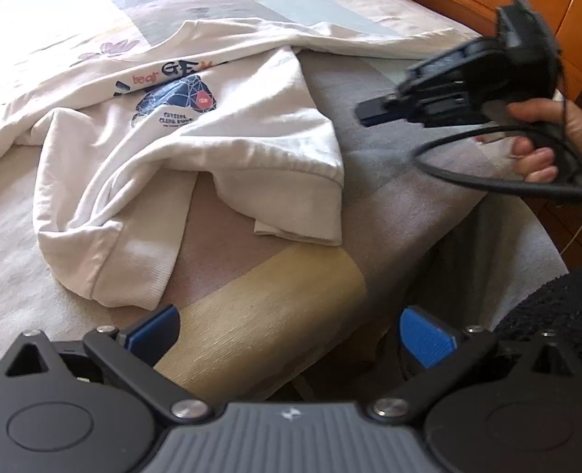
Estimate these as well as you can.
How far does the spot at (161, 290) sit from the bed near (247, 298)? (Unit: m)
roughly 0.058 m
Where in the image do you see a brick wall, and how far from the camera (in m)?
not in this picture
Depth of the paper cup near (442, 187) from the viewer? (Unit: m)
not found
